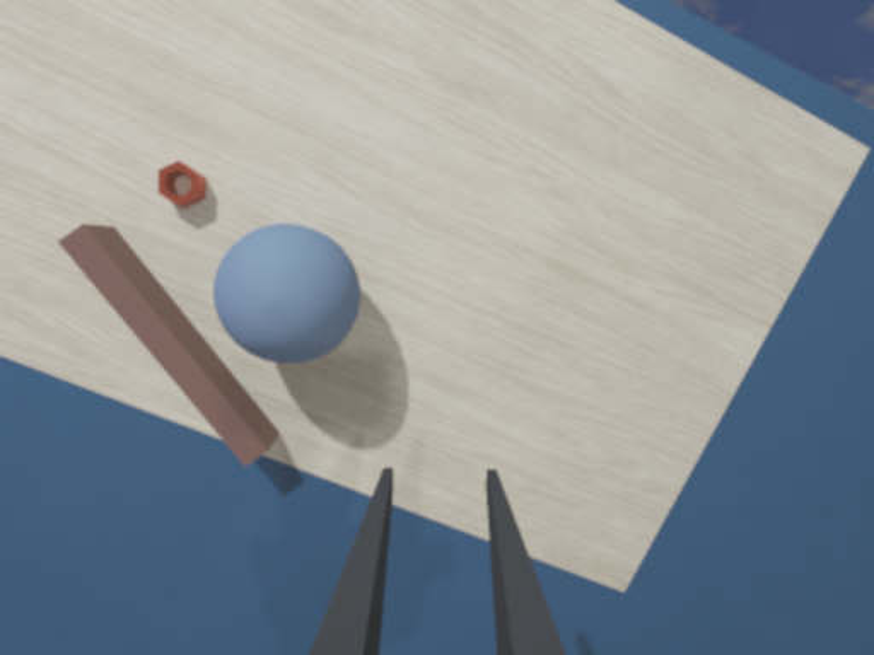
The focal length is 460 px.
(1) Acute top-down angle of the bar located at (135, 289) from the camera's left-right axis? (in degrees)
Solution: 56 deg
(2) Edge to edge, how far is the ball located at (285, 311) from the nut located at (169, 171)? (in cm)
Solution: 4 cm
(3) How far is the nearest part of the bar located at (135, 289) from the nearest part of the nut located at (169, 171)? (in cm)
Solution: 3 cm
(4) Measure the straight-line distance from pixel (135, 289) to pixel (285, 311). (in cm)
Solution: 9 cm
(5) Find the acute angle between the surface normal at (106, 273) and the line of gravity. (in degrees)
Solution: 0 deg
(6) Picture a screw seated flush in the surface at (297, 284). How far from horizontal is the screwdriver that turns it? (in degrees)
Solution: 67 deg
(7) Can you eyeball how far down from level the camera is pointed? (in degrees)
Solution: 80 deg
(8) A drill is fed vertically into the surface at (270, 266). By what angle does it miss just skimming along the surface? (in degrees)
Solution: 65 deg
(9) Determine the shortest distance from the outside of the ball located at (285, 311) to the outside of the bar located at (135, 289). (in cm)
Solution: 3 cm
